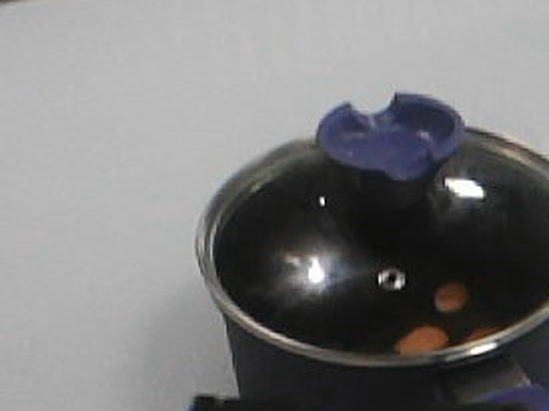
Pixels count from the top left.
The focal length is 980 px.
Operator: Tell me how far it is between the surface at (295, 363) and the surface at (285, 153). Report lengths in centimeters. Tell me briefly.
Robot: Around 13.6 cm, point to point.
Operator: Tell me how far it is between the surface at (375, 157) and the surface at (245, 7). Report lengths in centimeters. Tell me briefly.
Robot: Around 48.6 cm, point to point.
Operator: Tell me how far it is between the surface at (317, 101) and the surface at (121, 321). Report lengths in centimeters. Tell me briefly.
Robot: Around 24.9 cm, point to point.
